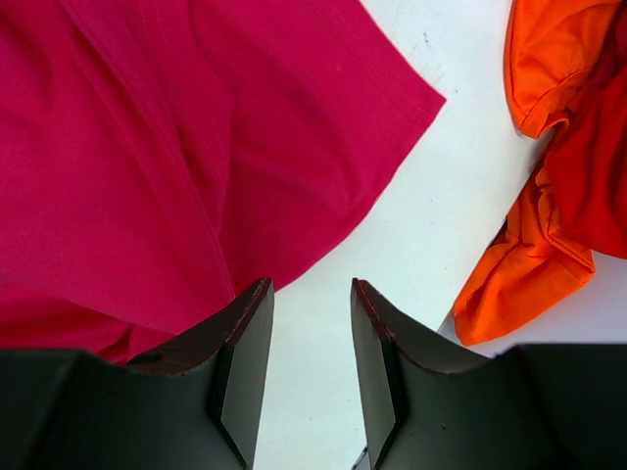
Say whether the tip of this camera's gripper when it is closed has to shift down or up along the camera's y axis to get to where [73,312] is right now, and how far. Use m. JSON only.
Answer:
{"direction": "down", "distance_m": 0.020}

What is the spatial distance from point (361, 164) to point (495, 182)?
5.77 inches

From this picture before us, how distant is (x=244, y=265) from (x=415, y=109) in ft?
0.495

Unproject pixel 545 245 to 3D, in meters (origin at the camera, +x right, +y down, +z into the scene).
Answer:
(0.212, 0.011, 0.346)

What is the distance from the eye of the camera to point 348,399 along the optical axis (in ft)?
1.205

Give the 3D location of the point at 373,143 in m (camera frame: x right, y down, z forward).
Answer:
(0.041, -0.058, 0.249)

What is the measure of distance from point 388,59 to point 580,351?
0.227 meters

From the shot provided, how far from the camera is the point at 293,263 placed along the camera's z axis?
0.835 feet

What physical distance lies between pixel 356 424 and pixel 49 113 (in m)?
0.376

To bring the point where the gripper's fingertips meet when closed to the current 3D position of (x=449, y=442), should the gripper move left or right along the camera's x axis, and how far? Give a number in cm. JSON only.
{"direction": "right", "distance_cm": 1.8}

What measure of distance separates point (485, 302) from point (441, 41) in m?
0.257

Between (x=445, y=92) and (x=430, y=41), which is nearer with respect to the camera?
(x=430, y=41)

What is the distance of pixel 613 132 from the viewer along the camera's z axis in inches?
10.91

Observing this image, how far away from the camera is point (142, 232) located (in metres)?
0.175

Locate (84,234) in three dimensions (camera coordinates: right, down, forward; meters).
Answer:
(-0.096, 0.000, 0.163)

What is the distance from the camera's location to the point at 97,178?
0.518ft

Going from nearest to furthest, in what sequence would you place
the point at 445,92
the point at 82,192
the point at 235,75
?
1. the point at 82,192
2. the point at 235,75
3. the point at 445,92

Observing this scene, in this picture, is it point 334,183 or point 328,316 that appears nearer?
point 334,183

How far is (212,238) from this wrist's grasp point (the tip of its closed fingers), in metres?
0.055

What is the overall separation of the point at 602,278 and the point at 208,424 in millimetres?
395

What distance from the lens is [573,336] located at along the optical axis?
1.151 ft

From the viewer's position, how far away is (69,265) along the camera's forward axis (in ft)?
0.526

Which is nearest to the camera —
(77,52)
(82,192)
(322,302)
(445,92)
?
(77,52)

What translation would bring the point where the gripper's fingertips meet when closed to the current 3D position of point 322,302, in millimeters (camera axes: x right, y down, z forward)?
(10, 31, 145)

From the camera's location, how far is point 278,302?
27.3 cm

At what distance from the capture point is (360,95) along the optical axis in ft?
0.756

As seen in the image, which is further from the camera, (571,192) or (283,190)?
(571,192)
